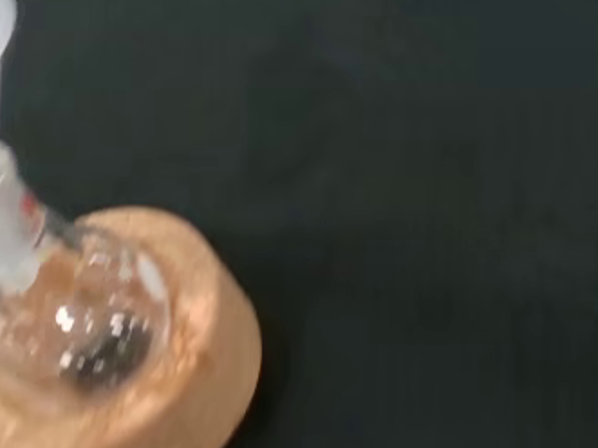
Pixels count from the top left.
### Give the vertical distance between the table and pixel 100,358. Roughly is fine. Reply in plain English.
It's 45 mm up.

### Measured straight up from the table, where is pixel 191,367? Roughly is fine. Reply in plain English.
Its height is 33 mm.

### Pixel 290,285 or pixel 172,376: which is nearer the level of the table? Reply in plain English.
It's pixel 290,285.

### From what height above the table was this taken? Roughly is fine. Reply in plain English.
The camera is at 242 mm.

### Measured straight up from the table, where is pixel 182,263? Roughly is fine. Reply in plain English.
It's 39 mm up.

